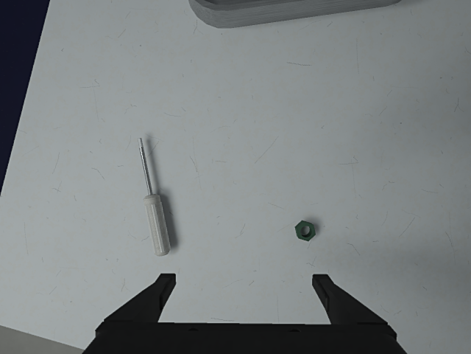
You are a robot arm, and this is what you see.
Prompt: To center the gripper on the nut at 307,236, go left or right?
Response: right

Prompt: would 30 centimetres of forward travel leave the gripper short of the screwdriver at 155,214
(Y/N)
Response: N

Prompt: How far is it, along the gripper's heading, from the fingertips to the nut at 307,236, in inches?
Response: 6.1 inches

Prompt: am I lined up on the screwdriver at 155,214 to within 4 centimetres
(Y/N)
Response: N

